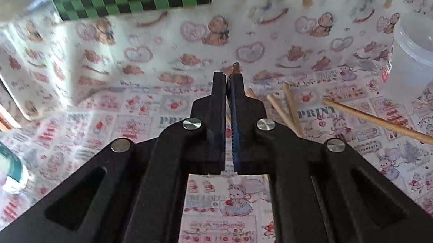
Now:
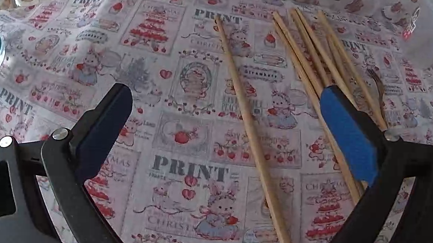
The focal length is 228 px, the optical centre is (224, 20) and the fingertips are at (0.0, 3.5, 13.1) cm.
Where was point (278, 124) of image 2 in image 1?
[235, 212]
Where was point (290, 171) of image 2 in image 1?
out of view
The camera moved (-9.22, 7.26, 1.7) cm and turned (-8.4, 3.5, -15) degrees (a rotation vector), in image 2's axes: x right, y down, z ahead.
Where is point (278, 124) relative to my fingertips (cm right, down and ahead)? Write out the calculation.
In image 1: (235, 212)
Lens distortion: too large to triangulate
Estimated depth ≈ 17.4 cm
Right of the camera ≈ 4.6 cm
Down from the camera ≈ 8.7 cm
Offset = (right, down, depth) - fingertips = (4.6, 8.7, 17.4) - (0.0, 3.5, 13.1) = (4.6, 5.2, 4.3) cm
Between the fingers? no
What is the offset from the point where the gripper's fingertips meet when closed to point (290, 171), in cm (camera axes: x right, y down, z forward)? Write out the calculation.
In image 1: out of view, so can't triangulate
Estimated depth ≈ 14.3 cm
Right of the camera ≈ 5.1 cm
Down from the camera ≈ 11.7 cm
Offset = (right, down, depth) - fingertips = (5.1, 11.7, 14.3) - (0.0, 3.5, 13.1) = (5.1, 8.2, 1.2) cm
Between the fingers? no
